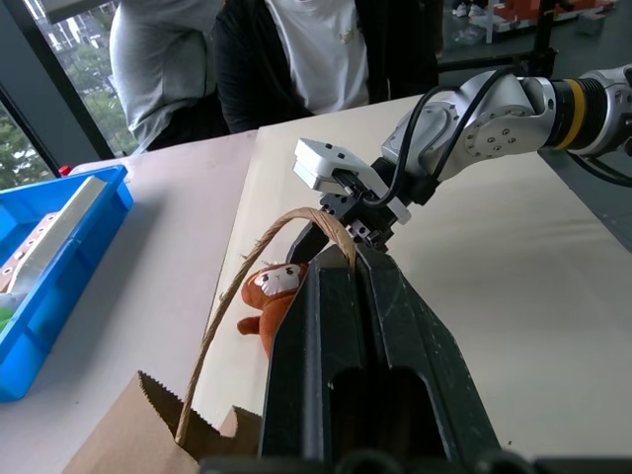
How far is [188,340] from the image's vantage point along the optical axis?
36.1cm

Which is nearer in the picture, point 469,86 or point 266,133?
point 469,86

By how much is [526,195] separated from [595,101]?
0.401ft

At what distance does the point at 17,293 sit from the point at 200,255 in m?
0.180

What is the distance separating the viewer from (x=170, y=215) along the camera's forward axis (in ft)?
1.762

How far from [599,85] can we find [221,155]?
1.725 feet

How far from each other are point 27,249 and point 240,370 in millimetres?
343

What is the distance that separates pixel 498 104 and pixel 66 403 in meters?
0.428

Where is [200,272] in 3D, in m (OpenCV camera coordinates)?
(-0.122, 0.033, 0.432)

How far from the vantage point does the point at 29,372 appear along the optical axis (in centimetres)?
36.3

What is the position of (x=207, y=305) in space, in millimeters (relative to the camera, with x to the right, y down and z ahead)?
(-103, 63, 389)

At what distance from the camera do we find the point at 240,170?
1.953 feet

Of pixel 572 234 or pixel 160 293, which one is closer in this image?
pixel 572 234

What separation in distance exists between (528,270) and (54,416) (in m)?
0.424

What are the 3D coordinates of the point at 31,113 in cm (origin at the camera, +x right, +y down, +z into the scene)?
(-76.0, -35.2, 105.7)

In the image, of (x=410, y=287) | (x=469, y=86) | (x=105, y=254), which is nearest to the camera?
(x=410, y=287)

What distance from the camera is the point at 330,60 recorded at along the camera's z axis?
82.1cm

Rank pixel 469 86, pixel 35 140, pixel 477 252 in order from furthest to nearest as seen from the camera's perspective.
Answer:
pixel 35 140, pixel 477 252, pixel 469 86

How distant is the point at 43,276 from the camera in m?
0.391

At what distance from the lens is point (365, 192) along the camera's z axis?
0.946 ft

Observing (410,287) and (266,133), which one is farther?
(266,133)

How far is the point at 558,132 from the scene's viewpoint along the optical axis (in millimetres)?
297

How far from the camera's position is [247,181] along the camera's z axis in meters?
0.561
